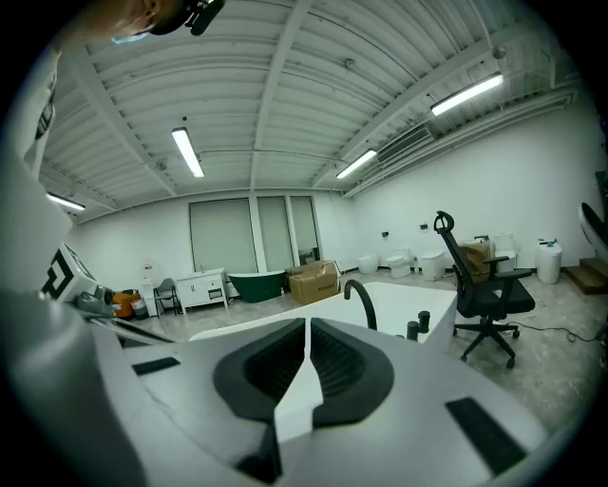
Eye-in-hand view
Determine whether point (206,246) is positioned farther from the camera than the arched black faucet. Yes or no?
Yes
